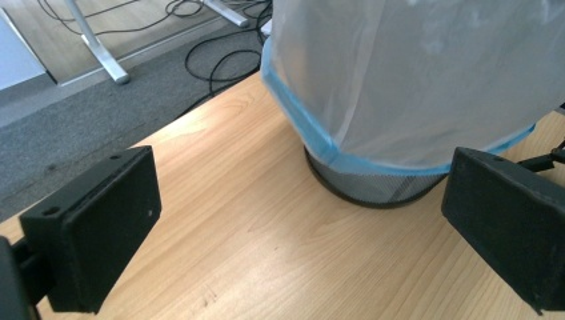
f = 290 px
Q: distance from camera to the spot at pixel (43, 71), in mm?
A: The depth is 1420 mm.
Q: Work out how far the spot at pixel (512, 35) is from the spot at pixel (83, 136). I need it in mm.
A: The distance is about 1490 mm.
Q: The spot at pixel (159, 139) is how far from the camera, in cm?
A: Depth: 42.1 cm.
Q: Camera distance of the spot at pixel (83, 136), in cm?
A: Depth: 125.6 cm.
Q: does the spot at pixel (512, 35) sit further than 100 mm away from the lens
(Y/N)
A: Y.
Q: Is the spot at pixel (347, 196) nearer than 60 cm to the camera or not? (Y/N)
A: Y.
